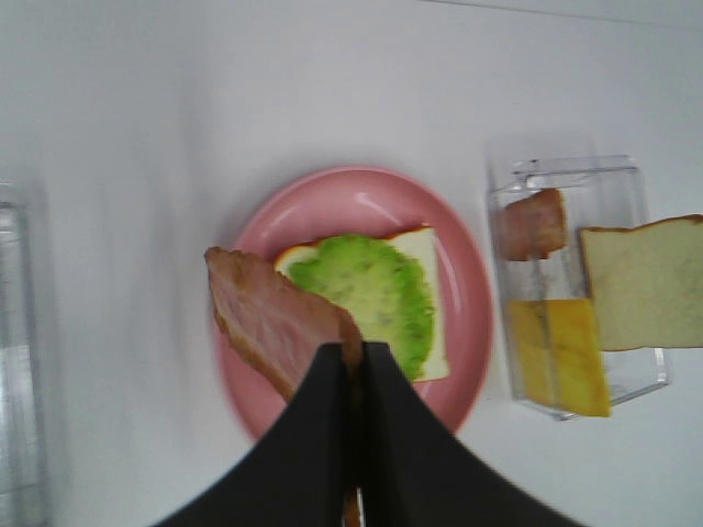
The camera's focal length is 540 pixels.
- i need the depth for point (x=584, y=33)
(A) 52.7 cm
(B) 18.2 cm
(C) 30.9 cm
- (A)
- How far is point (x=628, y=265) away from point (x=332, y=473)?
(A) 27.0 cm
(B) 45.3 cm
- (B)
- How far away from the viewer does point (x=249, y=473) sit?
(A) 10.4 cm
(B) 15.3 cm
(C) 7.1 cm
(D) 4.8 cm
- (C)
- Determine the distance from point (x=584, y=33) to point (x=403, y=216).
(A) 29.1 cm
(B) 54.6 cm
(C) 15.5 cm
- (A)
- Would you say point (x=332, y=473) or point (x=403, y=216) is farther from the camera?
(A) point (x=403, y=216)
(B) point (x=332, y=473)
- (A)
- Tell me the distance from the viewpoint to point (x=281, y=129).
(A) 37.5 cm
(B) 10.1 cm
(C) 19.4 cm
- (A)
